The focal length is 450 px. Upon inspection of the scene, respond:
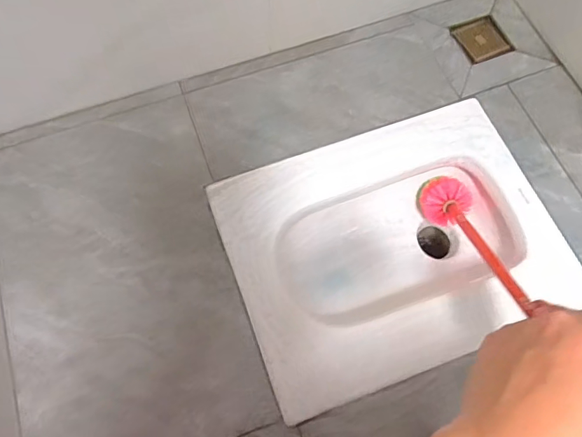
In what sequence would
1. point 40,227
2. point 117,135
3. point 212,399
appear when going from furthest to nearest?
point 117,135, point 40,227, point 212,399

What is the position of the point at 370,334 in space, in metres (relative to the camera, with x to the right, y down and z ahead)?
(0.123, 0.180, 0.706)

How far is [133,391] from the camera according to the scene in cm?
67.1

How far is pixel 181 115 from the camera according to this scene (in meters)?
0.843

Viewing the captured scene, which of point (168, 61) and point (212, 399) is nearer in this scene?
point (212, 399)

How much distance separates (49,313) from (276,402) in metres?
0.375

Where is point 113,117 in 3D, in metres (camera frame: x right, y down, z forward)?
(-0.338, -0.192, 0.840)

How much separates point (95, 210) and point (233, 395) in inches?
15.37

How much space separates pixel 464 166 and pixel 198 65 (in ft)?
1.779

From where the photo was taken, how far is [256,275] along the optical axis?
730 mm

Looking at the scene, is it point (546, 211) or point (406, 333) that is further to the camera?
point (546, 211)

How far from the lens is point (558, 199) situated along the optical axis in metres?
0.794

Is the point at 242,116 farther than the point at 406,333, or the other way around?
the point at 242,116

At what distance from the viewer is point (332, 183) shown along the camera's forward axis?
81.1cm

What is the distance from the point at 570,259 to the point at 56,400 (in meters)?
0.832

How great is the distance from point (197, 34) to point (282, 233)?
42.5 cm

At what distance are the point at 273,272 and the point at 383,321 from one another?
7.44 inches

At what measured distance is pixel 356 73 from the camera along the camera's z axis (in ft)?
2.924

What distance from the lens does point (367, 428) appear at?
0.661 m

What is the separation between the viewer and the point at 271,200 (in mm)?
772

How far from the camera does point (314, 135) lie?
2.742 feet

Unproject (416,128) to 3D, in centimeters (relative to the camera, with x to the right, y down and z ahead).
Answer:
(23.1, -16.5, 83.2)

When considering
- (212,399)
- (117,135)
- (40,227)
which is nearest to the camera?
(212,399)
